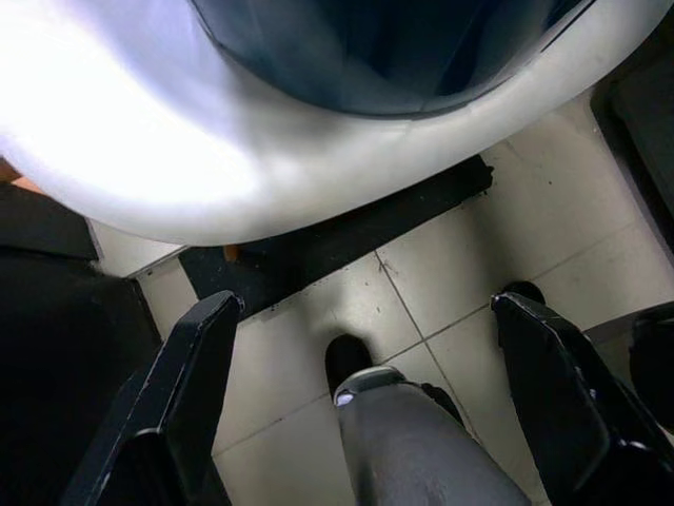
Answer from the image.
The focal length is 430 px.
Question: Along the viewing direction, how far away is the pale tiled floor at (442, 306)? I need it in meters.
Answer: About 0.666 m.

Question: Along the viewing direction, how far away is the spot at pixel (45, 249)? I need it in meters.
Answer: About 0.505 m.

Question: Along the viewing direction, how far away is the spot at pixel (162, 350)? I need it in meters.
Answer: About 0.081 m.

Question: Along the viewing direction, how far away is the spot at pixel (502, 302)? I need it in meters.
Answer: About 0.110 m.

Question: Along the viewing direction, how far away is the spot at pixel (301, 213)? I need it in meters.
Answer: About 0.274 m.

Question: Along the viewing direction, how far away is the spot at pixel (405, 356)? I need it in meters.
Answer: About 0.657 m.

